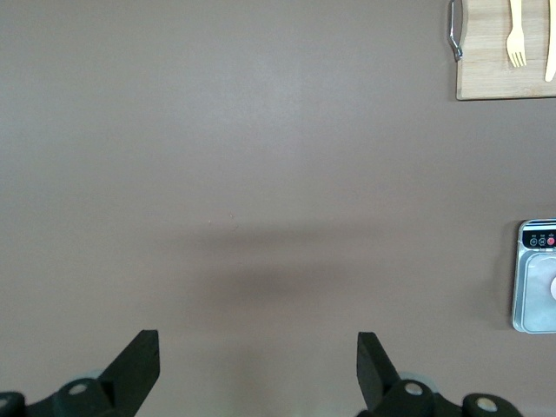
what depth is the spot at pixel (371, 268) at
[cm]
Depth: 58.6 cm.
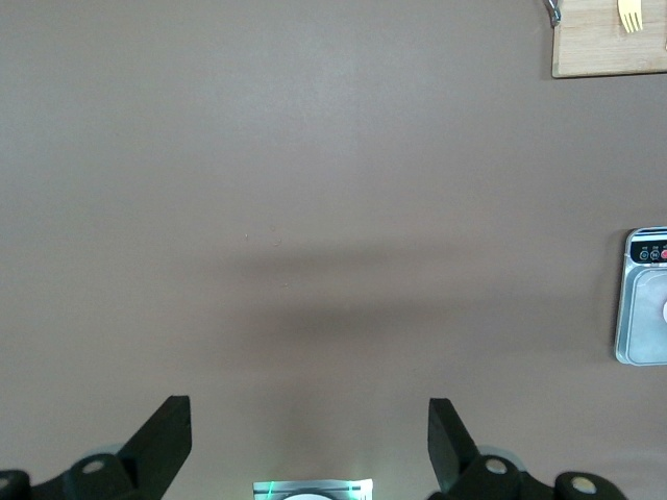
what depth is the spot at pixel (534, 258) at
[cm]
Depth: 56.7 cm.
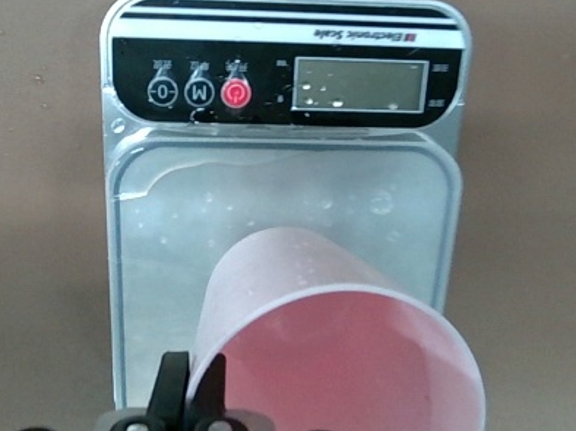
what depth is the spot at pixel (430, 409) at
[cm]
Depth: 16.9 cm.
